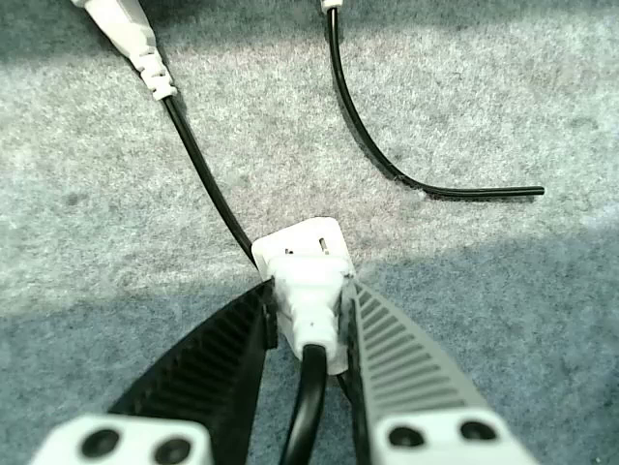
Along the camera's viewing axis, the white plug at pixel (x=307, y=320) is 12.0 centimeters out.
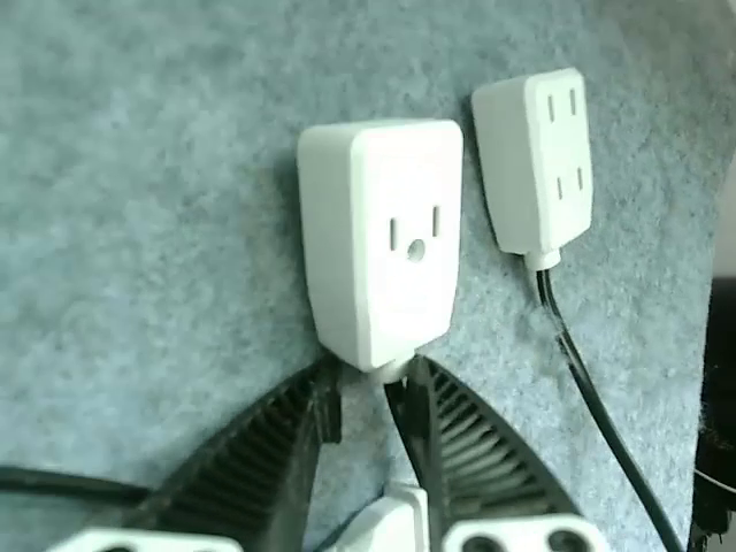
Along the camera's viewing axis, the surface at (x=523, y=514) is 8.4 centimeters out.
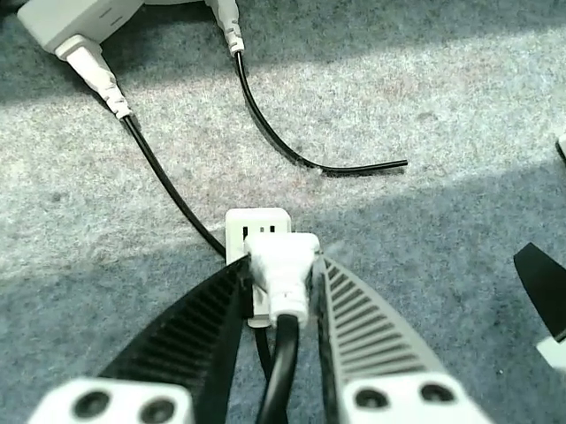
Along the camera's viewing axis, the white two-prong plug at pixel (x=283, y=251) is 13.3 centimeters out.
